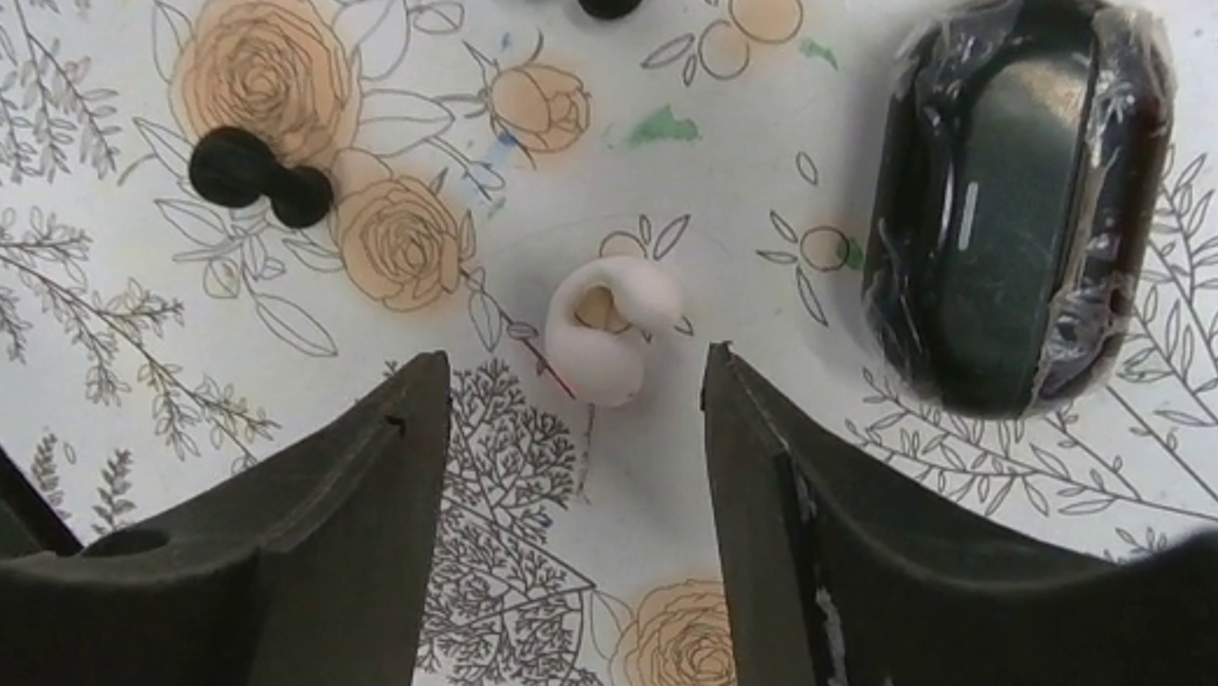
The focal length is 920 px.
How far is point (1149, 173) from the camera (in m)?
0.130
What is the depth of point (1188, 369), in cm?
15.3
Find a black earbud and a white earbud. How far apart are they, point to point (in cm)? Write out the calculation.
Black earbud: pixel (234, 166), depth ≈ 16.6 cm
White earbud: pixel (600, 365), depth ≈ 17.7 cm
Difference across the image ≈ 7.6 cm
Depth difference = 17.7 - 16.6 = 1.1 cm
Straight-line distance = √(difference across the image² + depth difference²) = √(7.6² + 1.1²) = 7.7 cm
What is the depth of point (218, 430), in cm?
20.1
